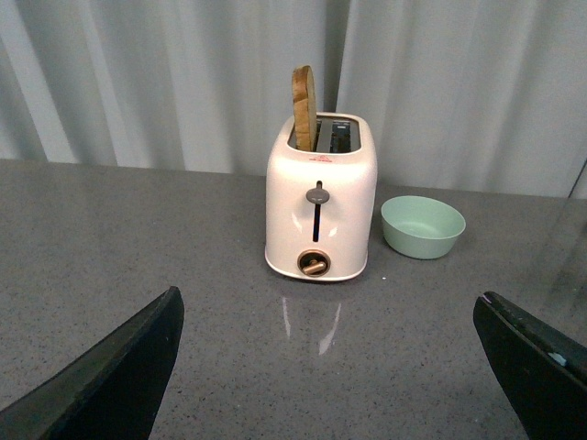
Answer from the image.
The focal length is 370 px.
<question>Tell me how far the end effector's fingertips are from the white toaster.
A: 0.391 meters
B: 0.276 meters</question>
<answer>B</answer>
